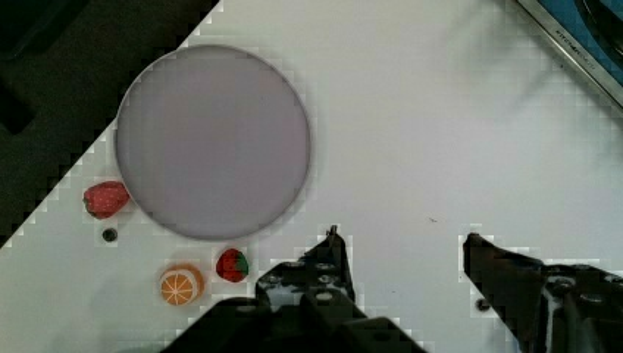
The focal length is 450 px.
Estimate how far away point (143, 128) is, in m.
0.527
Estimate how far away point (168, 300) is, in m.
0.537
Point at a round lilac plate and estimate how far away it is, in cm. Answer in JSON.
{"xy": [212, 138], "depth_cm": 53.7}
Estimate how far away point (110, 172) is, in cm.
55.0
